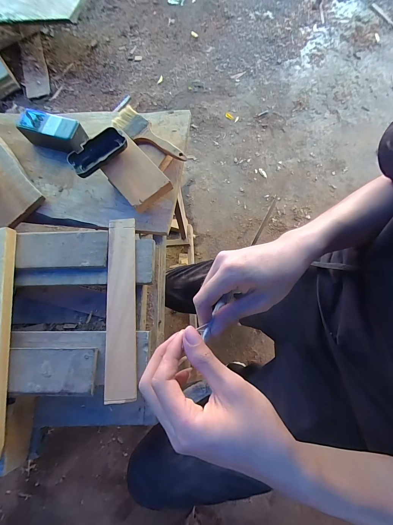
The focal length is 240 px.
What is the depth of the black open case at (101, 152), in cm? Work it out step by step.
Edge pixels: (74, 170), (122, 134)
Physical size ≈ 11.1 cm
Size in pixels = sqrt((122 - 74)^2 + (170 - 134)^2) = 60 px
Distance = focal length * physical size / size in pixels = 240 * 11.1 / 60 = 44.4 cm
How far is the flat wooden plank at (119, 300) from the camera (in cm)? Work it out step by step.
Edge pixels: (120, 219), (119, 403)
Physical size ≈ 30.4 cm
Size in pixels = sqrt((120 - 119)^2 + (403 - 219)^2) = 184 px
Distance = focal length * physical size / size in pixels = 240 * 30.4 / 184 = 39.7 cm
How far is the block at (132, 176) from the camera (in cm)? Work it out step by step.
Edge pixels: (119, 131), (172, 188)
Physical size ≈ 14.9 cm
Size in pixels = sqrt((172 - 119)^2 + (188 - 131)^2) = 78 px
Distance = focal length * physical size / size in pixels = 240 * 14.9 / 78 = 45.8 cm
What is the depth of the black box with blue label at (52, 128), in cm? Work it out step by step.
Edge pixels: (17, 123), (87, 140)
Physical size ≈ 15.6 cm
Size in pixels = sqrt((87 - 17)^2 + (140 - 123)^2) = 72 px
Distance = focal length * physical size / size in pixels = 240 * 15.6 / 72 = 52.0 cm
